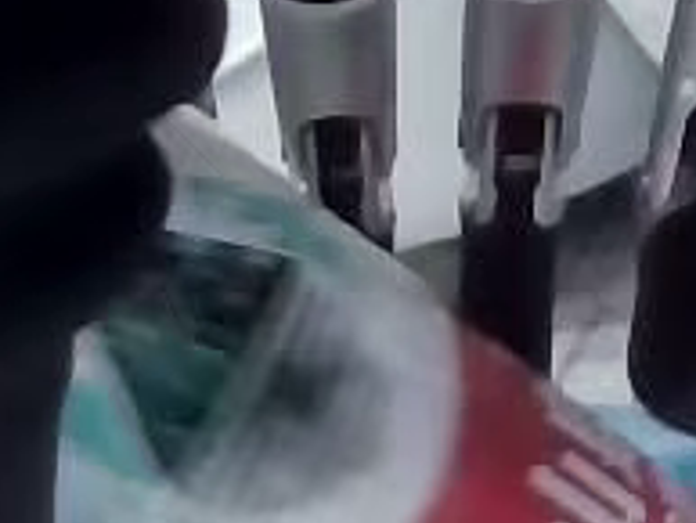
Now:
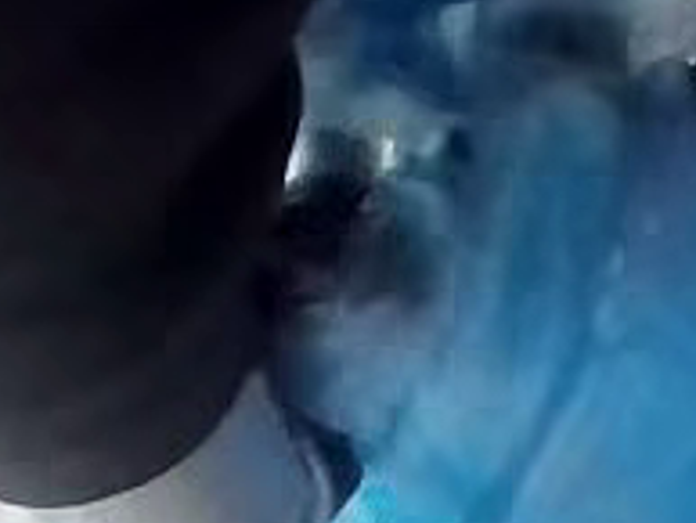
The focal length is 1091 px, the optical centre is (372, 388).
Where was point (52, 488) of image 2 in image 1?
on the gripper
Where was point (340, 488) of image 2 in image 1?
on the gripper
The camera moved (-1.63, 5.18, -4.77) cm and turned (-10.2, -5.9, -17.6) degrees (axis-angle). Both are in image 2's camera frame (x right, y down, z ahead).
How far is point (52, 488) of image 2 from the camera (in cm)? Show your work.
Same point in image 1: it moves with the camera, so can't triangulate
Depth by eye ≈ 8.1 cm
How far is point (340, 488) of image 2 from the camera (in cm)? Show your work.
Same point in image 1: it moves with the camera, so can't triangulate
Depth by eye ≈ 10.8 cm
